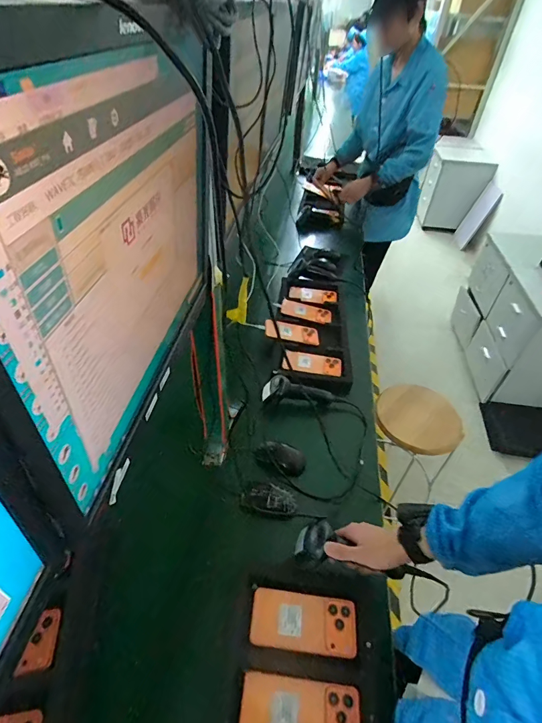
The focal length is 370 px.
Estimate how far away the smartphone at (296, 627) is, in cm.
59.3
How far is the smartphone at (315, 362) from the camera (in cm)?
106.8
